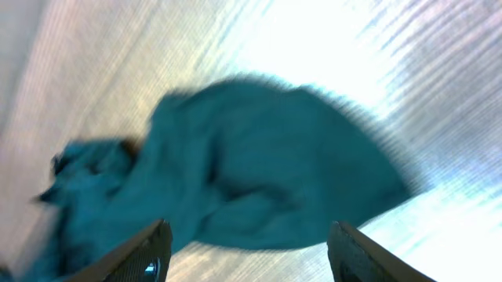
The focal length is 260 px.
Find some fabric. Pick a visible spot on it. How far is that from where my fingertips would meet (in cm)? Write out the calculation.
Where the fingertips would meet: at (248, 233), depth ~ 9.5 cm
Fabric: at (255, 168), depth ~ 28.3 cm
Ahead = object depth - fingertip depth = 28.3 - 9.5 = 18.8 cm
Right of the fingertips ~ 0.7 cm
Down from the fingertips ~ -0.4 cm
Straight-line distance = sqrt(ahead**2 + right**2 + down**2) = sqrt(18.8**2 + 0.7**2 + (-0.4)**2) = 18.8 cm
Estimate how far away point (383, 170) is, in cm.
23.5
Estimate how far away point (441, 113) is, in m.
0.211
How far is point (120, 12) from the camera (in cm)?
32.4
